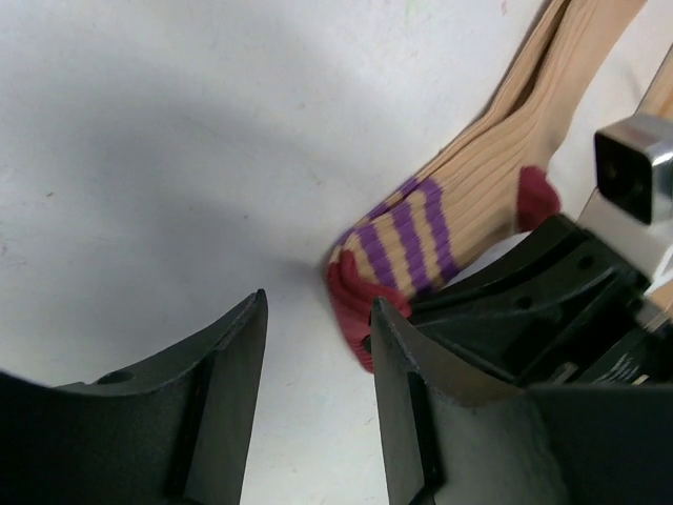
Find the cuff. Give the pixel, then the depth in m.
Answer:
(394, 247), 0.216 m

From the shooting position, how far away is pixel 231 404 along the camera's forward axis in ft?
0.32

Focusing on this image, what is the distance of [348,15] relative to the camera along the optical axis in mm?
157

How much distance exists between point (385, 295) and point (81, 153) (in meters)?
0.14

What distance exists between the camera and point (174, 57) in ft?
0.42

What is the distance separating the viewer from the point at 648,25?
29.3 cm

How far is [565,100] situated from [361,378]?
22.2 centimetres

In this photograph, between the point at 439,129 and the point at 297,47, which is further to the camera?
the point at 439,129

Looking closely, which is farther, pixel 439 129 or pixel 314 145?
pixel 439 129

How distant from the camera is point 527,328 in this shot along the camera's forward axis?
0.22 metres

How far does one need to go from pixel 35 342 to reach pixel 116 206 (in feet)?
0.17

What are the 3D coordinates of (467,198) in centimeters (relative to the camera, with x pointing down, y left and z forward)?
(-3.4, -7.9, 24.4)

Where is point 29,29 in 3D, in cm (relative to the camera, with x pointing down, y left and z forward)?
(-5.9, 8.0, 10.7)

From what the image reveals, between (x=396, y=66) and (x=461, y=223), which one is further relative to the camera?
(x=461, y=223)

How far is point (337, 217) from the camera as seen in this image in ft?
0.63

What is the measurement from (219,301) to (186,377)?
0.329 ft

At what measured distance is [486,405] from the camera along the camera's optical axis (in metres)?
0.04

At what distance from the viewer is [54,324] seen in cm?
13.8
